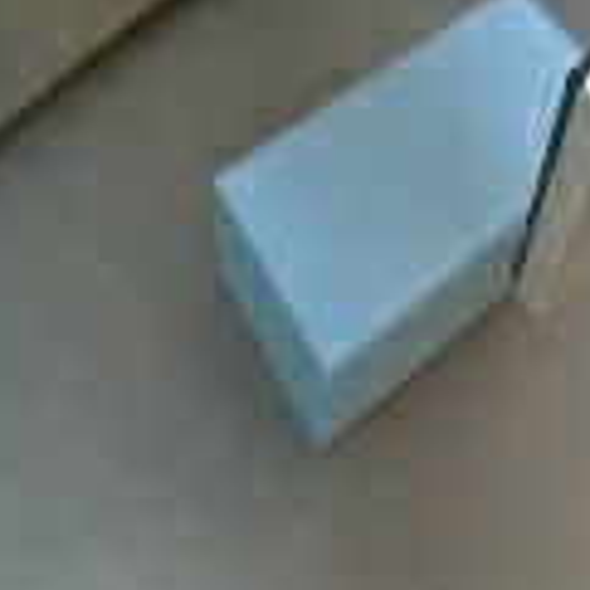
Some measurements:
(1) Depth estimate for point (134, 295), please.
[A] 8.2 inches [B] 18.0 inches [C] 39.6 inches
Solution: A
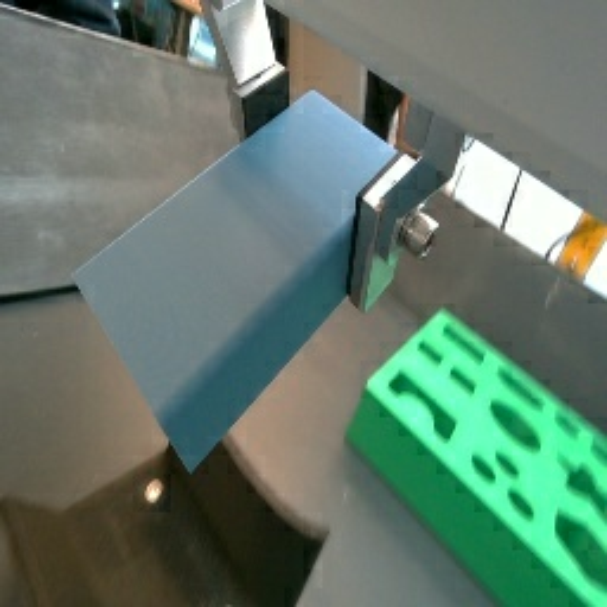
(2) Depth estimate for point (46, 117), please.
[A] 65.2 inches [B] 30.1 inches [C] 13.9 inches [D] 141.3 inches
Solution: C
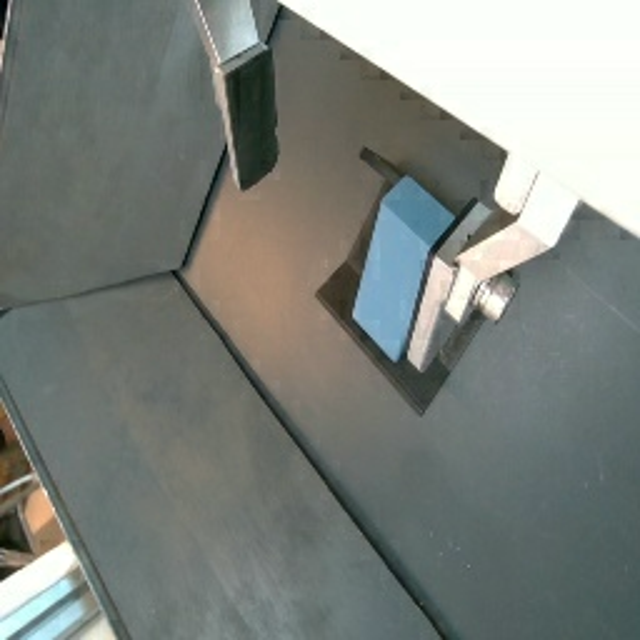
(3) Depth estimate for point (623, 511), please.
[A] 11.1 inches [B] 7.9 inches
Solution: A
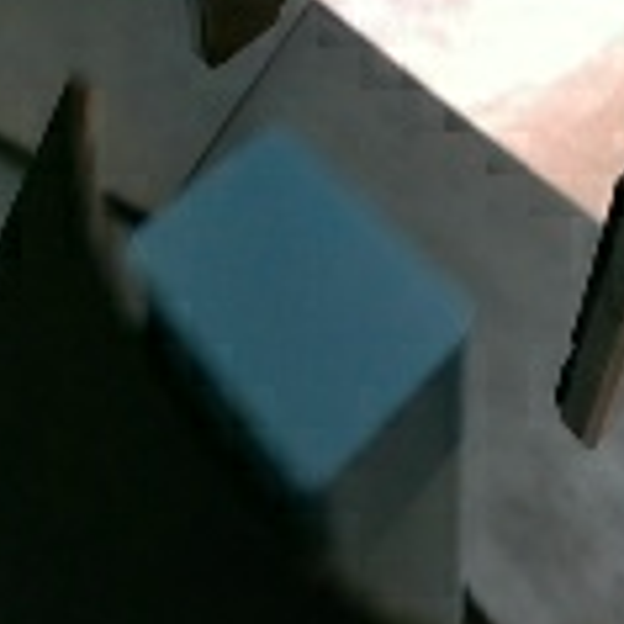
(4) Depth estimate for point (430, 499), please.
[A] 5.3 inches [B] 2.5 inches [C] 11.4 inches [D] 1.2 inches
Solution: A
